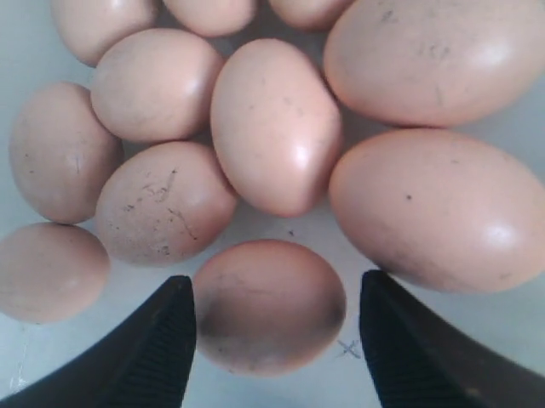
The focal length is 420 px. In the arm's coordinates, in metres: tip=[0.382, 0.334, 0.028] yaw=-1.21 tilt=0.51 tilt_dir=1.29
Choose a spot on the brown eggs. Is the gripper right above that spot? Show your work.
Brown eggs: at (267, 310)
Spot straight below the gripper: (276, 304)
Gap right in the image ≈ 0.001 m
Gap up in the image ≈ 0.002 m
Image right, in the arm's axes = (cos(yaw), sin(yaw)) = (cos(-1.21), sin(-1.21)) = (0.353, -0.936)
Image up, in the arm's axes = (-sin(yaw), cos(yaw)) = (0.936, 0.353)
Move = gap right × image right + gap up × image up = 0.001 × (0.353, -0.936) + 0.002 × (0.936, 0.353) = (0.002, 0.000) m
New position = tip + move = (0.382, 0.334) + (0.002, 0.000) = (0.384, 0.334) m
Length of the move = √(0.002² + 0.000²) = 0.002 m
Lined up (within 0.02 m)? 0.002 < 0.02, so yes
